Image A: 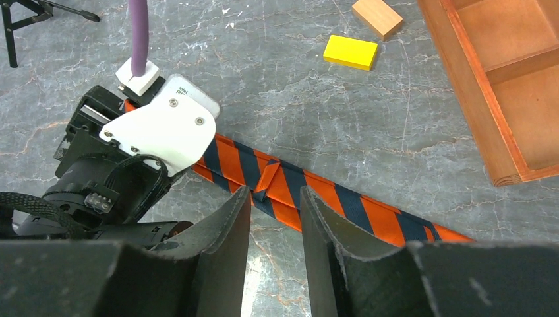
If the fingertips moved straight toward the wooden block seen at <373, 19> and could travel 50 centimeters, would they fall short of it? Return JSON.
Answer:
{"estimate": false}
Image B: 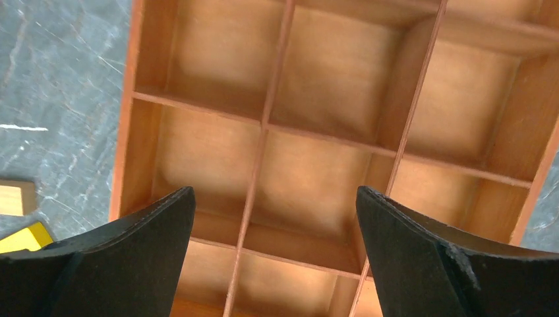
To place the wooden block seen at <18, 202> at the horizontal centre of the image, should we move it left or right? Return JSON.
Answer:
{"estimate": "right"}
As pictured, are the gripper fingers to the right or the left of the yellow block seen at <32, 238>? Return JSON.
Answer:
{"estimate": "right"}
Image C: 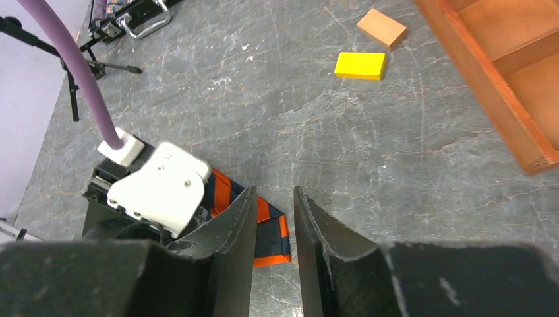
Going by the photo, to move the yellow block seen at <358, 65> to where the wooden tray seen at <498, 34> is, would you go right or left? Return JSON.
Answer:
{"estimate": "right"}
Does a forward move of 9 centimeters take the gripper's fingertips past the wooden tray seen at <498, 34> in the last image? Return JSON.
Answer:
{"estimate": false}
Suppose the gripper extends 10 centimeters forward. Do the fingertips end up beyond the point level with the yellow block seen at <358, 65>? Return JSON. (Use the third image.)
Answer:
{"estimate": false}
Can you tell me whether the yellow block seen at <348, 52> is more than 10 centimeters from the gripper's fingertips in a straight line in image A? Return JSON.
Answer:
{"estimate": true}
